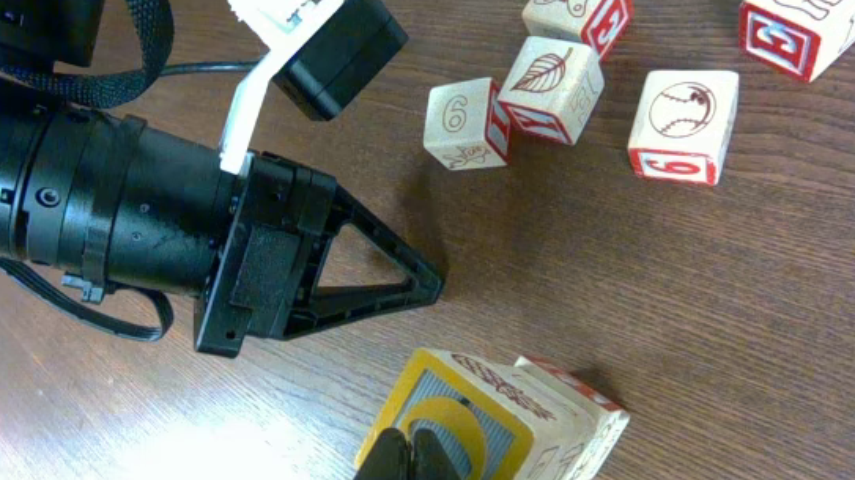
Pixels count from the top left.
Question: Under 30 centimetres from my fingertips to the cube located at (682, 132)? Answer yes or no.
Answer: yes

